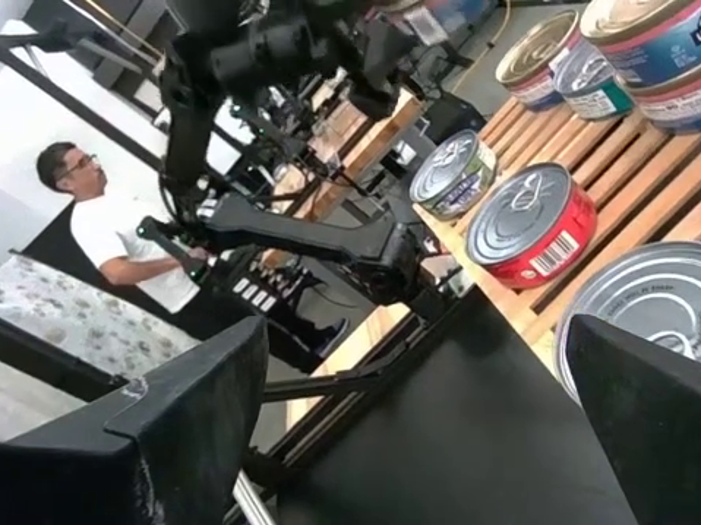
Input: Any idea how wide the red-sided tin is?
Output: 0.076 m
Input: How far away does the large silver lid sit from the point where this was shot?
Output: 0.188 m
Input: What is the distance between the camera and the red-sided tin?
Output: 0.301 m
